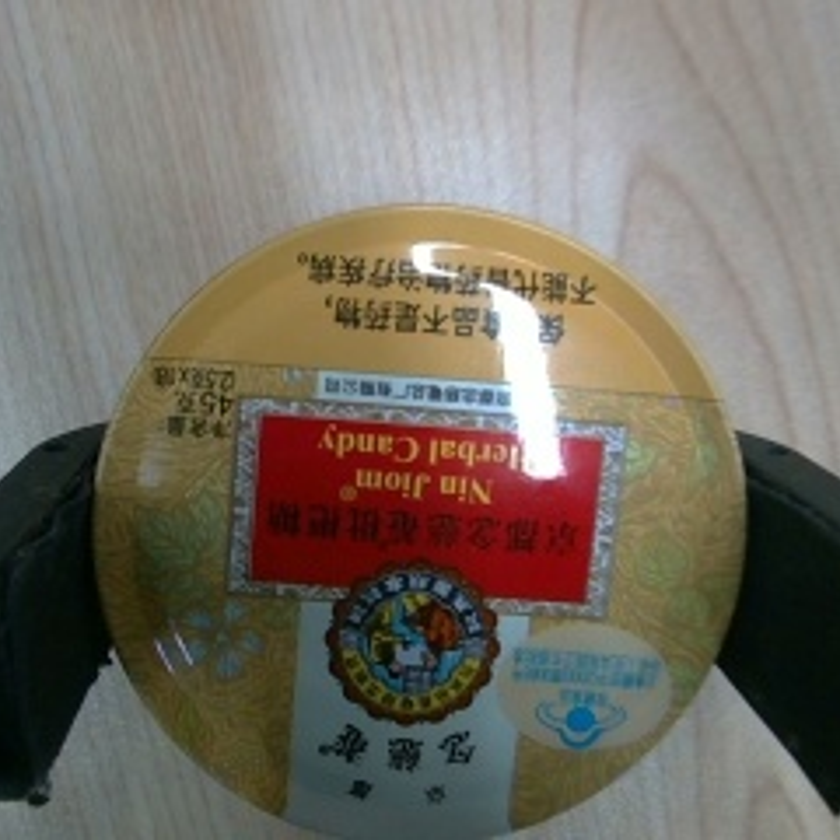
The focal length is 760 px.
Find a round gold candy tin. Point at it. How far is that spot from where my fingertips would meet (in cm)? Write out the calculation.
Where the fingertips would meet: at (394, 463), depth ≈ 11.2 cm
Round gold candy tin: at (421, 502), depth ≈ 7.0 cm
Ahead = object depth - fingertip depth = 7.0 - 11.2 = -4.2 cm
Right of the fingertips ≈ -0.1 cm
Down from the fingertips ≈ 0.1 cm
Total distance = sqrt(ahead^2 + right^2 + down^2) = sqrt((-4.2)^2 + (-0.1)^2 + 0.1^2) = 4.2 cm
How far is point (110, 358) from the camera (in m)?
0.10
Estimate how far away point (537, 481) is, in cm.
7.0
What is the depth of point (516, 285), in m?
0.07
